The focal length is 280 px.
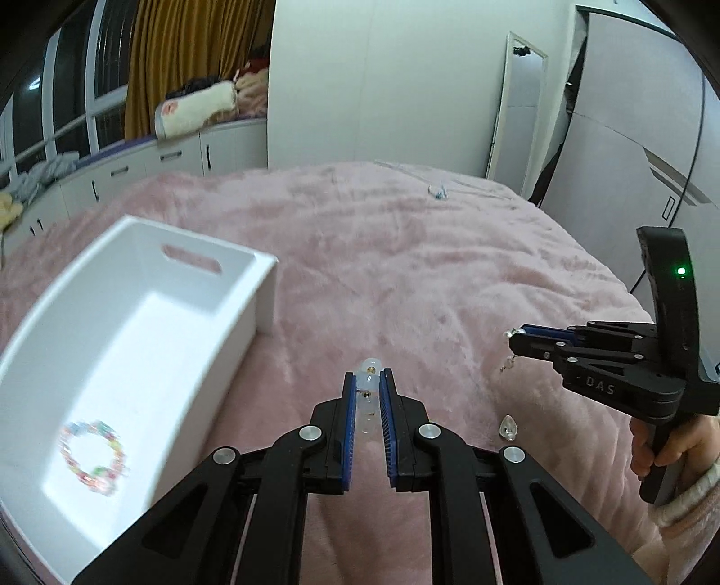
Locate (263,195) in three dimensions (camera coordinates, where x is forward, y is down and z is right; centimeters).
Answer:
(48.3, -22.4, -19.3)

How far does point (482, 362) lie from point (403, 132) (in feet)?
4.006

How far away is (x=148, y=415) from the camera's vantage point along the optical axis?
17.7cm

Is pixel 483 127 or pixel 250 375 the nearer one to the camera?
pixel 250 375

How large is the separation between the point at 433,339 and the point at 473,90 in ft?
4.783

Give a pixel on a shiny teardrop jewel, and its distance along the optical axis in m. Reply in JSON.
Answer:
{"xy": [509, 426], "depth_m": 0.235}

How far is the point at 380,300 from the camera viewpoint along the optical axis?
33.0cm

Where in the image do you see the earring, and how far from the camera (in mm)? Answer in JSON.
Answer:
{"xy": [509, 362], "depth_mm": 284}

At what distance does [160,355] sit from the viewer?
8.62 inches

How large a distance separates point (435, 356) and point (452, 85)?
4.569ft

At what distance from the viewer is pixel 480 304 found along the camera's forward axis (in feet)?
1.148

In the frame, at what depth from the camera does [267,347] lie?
0.865ft

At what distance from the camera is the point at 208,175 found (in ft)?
3.949

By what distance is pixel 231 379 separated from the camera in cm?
22.7

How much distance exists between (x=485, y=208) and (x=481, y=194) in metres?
0.091

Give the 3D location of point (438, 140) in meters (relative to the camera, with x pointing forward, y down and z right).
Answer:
(1.189, -0.872, 0.388)

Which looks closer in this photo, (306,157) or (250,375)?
(250,375)

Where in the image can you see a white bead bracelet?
(369, 383)

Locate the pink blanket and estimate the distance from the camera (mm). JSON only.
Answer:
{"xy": [405, 270], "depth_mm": 377}

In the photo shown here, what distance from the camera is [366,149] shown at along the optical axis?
3.660 ft

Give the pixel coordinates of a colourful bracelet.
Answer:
[92, 450]

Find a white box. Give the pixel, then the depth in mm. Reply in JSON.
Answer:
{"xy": [135, 342], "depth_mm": 216}

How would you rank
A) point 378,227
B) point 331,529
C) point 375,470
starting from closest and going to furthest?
point 331,529
point 375,470
point 378,227
